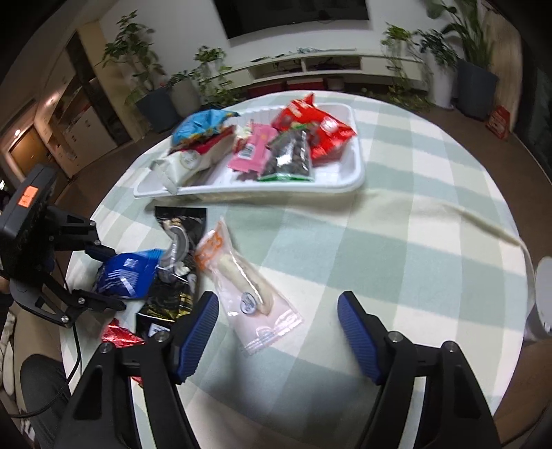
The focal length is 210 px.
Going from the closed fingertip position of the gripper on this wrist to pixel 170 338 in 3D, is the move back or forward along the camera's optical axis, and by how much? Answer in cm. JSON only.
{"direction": "back", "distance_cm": 5.9}

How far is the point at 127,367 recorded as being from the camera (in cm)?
5.5

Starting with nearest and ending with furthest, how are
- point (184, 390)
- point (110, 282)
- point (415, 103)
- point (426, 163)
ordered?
1. point (184, 390)
2. point (110, 282)
3. point (426, 163)
4. point (415, 103)

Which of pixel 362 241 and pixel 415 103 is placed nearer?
pixel 362 241

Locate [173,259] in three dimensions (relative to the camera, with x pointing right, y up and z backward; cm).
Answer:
(-8.0, -1.6, -14.9)

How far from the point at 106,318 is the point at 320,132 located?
32.0 cm

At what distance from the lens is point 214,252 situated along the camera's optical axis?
17.0 centimetres

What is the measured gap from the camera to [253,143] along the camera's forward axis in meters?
0.231

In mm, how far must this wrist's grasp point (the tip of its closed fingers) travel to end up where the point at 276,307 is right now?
20

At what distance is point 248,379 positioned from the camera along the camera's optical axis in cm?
11.9

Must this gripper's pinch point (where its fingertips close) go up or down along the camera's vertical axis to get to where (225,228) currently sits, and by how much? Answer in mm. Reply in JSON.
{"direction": "up", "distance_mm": 45}

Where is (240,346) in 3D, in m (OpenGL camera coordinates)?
(-0.026, -0.076, -0.134)

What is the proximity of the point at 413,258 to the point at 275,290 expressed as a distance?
0.360ft

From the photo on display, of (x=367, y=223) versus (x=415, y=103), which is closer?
(x=367, y=223)

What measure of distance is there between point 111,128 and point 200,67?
6.140 ft

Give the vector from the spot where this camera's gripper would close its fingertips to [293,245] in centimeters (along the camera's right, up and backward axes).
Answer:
(1.3, 3.2, -4.2)

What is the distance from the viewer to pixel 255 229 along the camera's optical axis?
186 mm

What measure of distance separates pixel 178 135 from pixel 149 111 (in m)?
2.457

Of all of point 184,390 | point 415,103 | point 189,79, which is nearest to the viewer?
point 184,390

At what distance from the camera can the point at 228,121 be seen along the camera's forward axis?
31.1cm

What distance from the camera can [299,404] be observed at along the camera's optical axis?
10.2 centimetres

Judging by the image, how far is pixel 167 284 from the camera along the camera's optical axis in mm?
144

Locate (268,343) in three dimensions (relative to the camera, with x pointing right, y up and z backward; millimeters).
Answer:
(-6, -71, -131)

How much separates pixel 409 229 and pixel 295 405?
0.521 feet

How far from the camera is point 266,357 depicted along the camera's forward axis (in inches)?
4.95

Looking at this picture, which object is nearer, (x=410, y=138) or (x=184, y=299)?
(x=184, y=299)

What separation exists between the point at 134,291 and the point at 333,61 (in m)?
2.152
